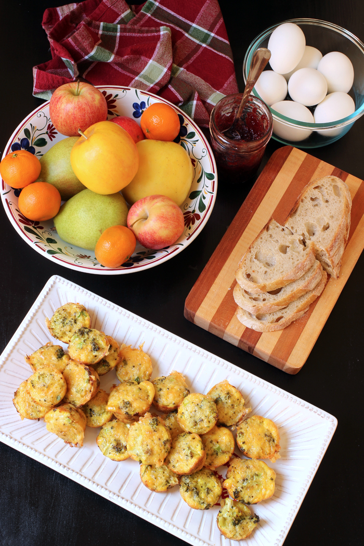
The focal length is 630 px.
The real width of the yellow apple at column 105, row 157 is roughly 8.1 cm.
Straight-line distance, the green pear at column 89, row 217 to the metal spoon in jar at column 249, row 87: 24.0 cm.
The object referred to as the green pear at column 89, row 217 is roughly 8.6 cm long.
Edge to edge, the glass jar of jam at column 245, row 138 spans 7.1 cm.
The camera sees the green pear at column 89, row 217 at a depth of 71.6 cm.
